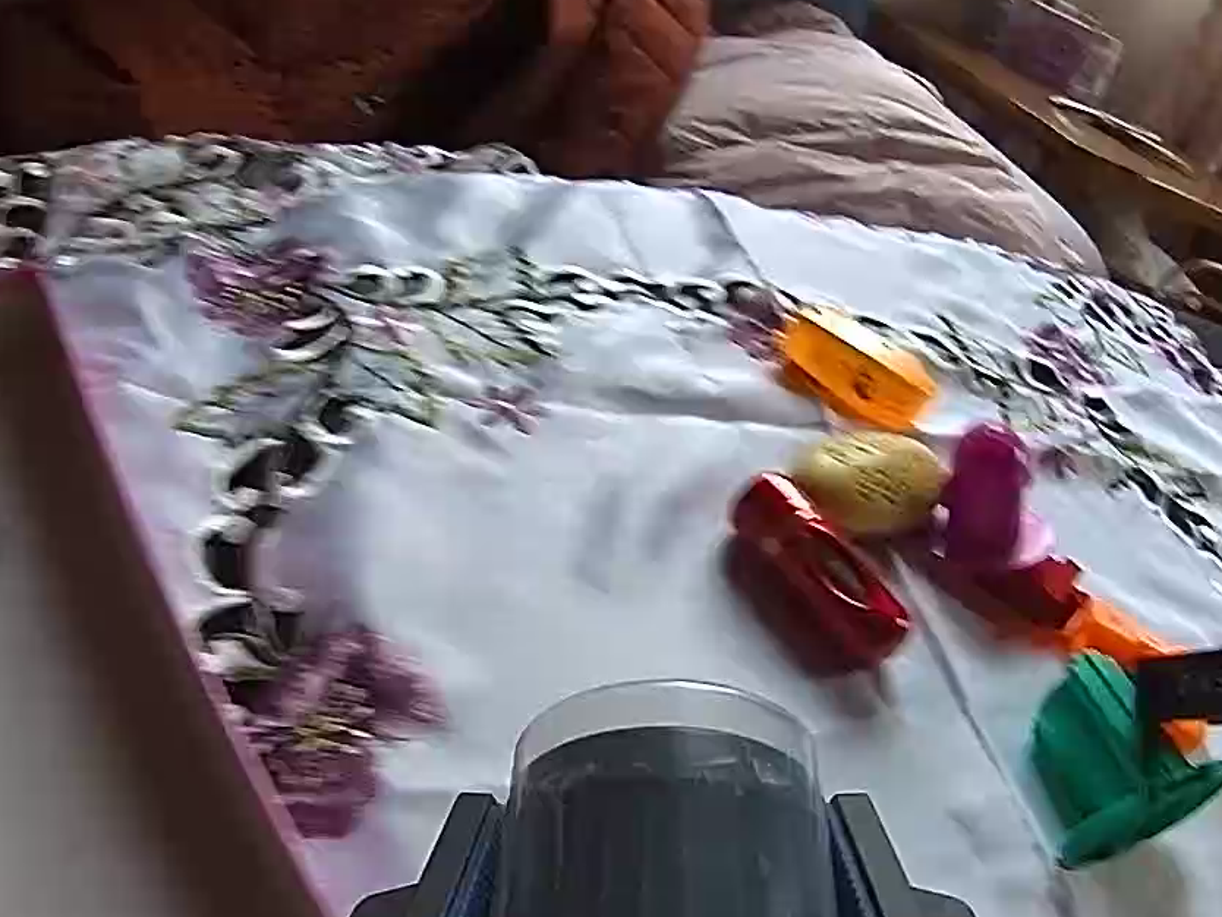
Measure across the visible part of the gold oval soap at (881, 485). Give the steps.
Real size ≈ 4.5 cm
Endpoints: (830, 437), (921, 522)
Apparent size = √((921 − 830)² + (522 − 437)²) = 125 px
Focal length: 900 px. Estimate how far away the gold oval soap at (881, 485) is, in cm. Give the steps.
Distance from the camera = focal length × real size ÷ apparent size = 900 × 4.5 ÷ 125 = 32.4 cm
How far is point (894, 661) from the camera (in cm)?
28.6
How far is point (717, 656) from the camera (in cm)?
26.5
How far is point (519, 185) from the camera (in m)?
0.44
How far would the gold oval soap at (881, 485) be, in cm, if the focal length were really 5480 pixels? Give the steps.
Distance from the camera = focal length × real size ÷ apparent size = 5480 × 4.5 ÷ 125 = 197.3 cm
